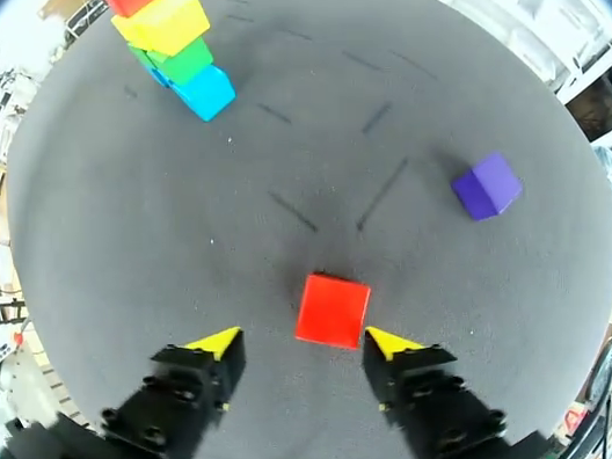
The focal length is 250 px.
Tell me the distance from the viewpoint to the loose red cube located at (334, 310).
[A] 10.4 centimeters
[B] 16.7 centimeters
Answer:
A
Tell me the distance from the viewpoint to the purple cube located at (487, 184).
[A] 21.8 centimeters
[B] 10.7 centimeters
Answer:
B
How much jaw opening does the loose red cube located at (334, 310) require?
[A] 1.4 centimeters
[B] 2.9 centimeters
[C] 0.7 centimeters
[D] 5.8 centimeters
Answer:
B
